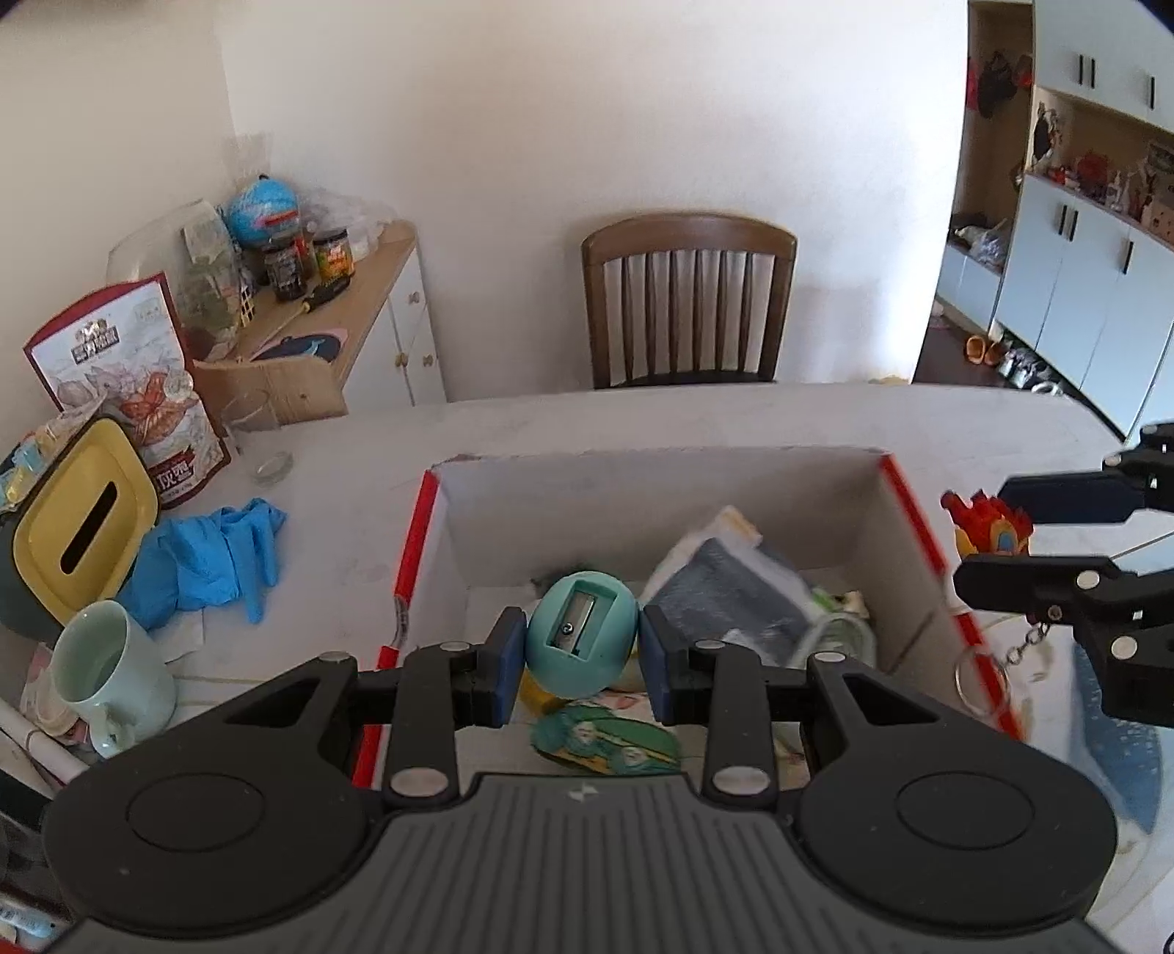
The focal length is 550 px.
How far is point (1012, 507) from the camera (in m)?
0.152
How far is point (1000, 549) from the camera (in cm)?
13.7
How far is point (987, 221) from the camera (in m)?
2.150
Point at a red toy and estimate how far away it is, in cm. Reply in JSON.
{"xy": [984, 521], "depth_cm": 14.3}
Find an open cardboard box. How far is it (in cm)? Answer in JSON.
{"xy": [661, 477], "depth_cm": 31.8}
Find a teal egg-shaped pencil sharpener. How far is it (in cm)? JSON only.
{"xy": [580, 635], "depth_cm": 14.2}
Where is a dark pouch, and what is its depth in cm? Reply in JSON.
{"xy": [734, 595], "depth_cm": 29.1}
